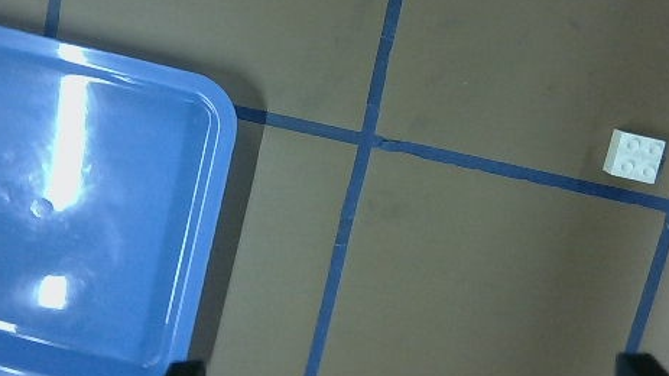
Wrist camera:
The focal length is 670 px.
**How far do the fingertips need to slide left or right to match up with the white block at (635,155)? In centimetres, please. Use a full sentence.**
To line the gripper up with the white block at (635,155), it needs to move 18.5 cm right.

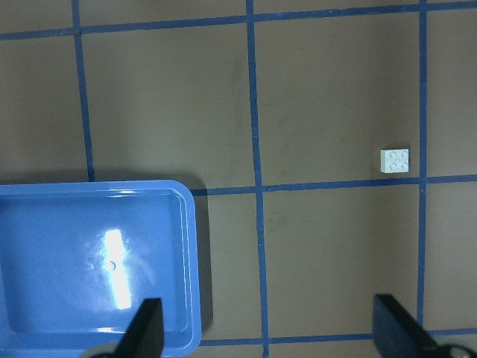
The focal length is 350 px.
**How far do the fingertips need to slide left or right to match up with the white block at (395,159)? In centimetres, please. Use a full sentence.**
To line the gripper up with the white block at (395,159), it needs to move 20.2 cm right.

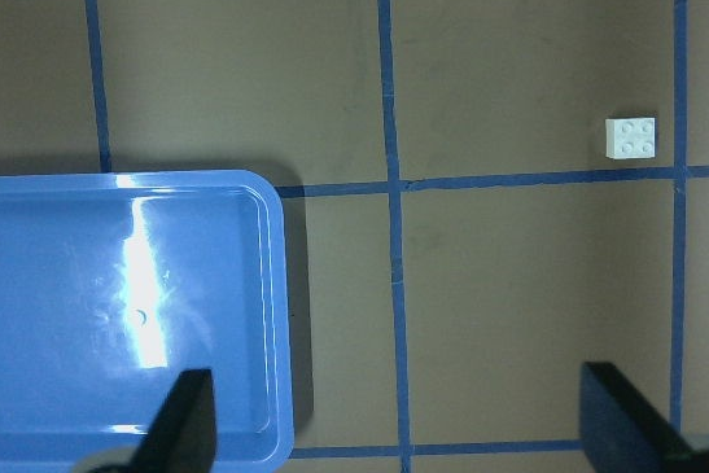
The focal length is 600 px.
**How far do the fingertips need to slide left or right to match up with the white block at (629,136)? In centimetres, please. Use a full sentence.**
To line the gripper up with the white block at (629,136), it needs to move 21.0 cm right.

